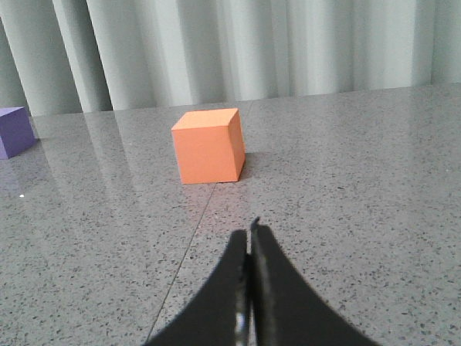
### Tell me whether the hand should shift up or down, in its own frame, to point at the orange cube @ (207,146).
Down.

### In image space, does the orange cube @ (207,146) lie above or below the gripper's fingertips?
Above.

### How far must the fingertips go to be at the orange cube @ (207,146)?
~0.273 m.

